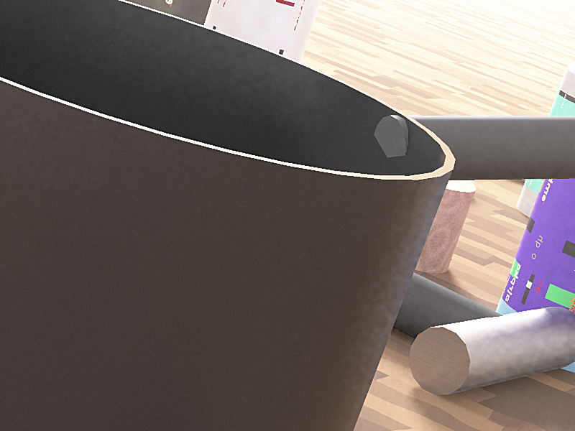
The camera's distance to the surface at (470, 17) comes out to 209.6 cm.
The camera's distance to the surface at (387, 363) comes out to 76.8 cm.
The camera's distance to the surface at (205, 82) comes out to 68.2 cm.
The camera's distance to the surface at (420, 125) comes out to 62.7 cm.
